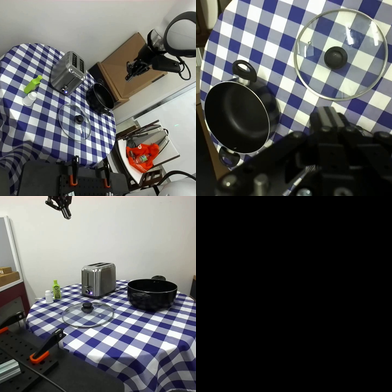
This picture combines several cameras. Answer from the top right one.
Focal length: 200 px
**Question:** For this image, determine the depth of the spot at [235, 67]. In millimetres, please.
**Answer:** It's roughly 570 mm from the lens.

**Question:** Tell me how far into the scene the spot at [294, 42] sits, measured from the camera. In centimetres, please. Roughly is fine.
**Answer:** Maybe 60 cm.

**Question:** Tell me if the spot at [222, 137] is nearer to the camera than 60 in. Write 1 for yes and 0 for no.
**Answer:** 1

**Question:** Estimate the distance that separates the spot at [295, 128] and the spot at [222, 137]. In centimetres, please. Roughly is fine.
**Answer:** Looks like 27 cm.

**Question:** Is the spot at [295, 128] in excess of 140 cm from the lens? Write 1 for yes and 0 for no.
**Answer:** 0

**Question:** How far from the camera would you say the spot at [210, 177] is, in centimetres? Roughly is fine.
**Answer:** Estimated at 115 cm.

